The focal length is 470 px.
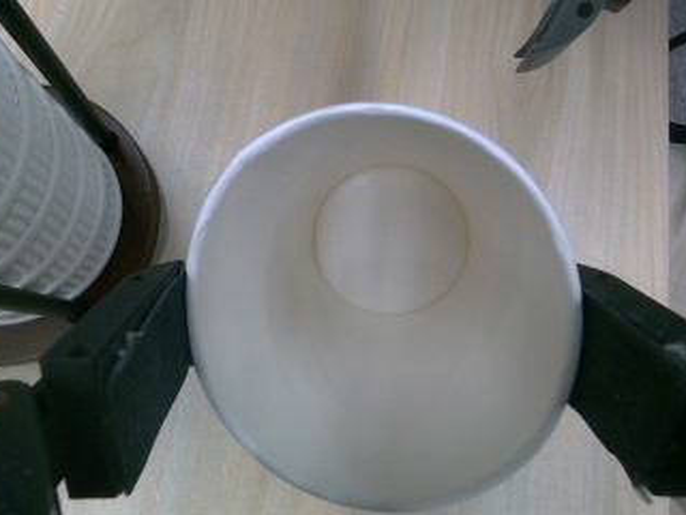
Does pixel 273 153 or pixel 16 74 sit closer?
pixel 273 153

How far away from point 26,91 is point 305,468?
0.11 meters

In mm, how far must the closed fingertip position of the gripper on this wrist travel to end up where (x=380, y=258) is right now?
10

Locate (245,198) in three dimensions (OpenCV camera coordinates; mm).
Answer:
(-18, -11, 86)

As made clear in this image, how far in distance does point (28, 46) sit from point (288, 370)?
4.17 inches

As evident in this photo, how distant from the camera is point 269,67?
0.20 meters

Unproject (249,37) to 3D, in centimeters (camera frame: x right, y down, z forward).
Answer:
(-4.2, -9.8, 20.5)

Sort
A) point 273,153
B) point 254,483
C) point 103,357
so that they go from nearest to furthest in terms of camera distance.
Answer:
point 103,357, point 273,153, point 254,483

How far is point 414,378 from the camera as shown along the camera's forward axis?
0.340 ft

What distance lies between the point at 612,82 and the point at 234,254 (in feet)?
0.70

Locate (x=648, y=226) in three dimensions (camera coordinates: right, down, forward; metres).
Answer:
(0.132, -0.013, 0.207)

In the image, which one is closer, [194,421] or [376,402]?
[376,402]

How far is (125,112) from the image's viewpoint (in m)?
0.19

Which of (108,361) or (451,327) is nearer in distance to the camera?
(108,361)

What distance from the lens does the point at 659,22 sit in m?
0.23

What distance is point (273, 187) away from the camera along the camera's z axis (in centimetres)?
9.2

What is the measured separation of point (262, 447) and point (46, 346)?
0.11m

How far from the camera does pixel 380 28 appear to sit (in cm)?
21.4

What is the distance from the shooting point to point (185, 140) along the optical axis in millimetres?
190

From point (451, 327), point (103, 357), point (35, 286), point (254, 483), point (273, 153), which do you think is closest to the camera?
point (103, 357)

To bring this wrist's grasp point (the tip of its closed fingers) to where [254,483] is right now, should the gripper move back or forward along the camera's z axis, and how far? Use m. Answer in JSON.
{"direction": "forward", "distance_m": 0.050}

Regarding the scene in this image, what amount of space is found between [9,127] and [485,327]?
0.12 metres

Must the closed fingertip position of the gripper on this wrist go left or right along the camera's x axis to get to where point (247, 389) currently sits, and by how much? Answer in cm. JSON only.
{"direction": "left", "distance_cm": 2.3}

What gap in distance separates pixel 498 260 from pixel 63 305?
13.1 cm

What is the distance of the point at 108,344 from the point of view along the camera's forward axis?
61 mm

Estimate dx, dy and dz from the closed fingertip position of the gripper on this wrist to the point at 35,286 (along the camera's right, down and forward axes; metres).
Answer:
(-0.095, 0.001, 0.019)

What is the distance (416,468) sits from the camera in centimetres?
8.8
